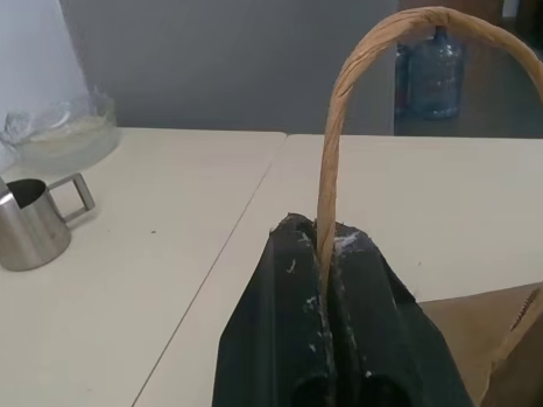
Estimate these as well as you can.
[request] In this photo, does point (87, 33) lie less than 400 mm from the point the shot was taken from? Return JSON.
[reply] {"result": false}
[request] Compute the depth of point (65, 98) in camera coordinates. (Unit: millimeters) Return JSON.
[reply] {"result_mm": 782}
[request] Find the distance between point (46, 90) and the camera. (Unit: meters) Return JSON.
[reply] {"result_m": 0.745}
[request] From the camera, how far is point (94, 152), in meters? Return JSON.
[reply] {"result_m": 0.669}
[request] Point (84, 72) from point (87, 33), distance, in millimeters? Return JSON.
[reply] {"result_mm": 73}
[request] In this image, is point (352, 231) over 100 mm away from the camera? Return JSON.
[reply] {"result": false}
